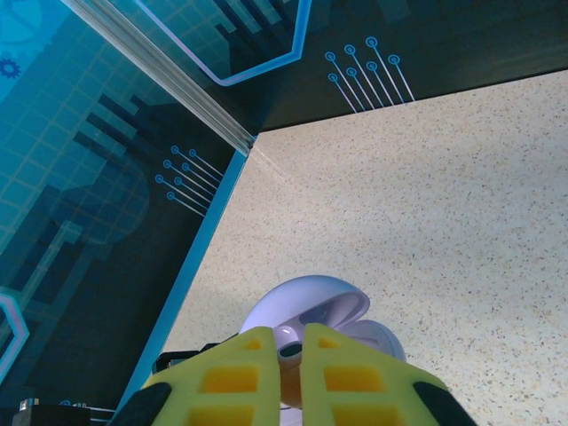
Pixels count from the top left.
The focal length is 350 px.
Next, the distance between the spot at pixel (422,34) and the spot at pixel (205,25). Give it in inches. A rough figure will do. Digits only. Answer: 14
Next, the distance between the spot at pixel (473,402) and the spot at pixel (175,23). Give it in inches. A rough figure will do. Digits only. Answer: 27
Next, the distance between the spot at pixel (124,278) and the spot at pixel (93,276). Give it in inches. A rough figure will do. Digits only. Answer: 2
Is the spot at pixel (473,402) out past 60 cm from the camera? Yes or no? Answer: no
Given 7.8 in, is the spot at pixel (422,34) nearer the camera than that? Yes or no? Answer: no
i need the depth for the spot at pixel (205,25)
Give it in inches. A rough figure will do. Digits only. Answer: 23
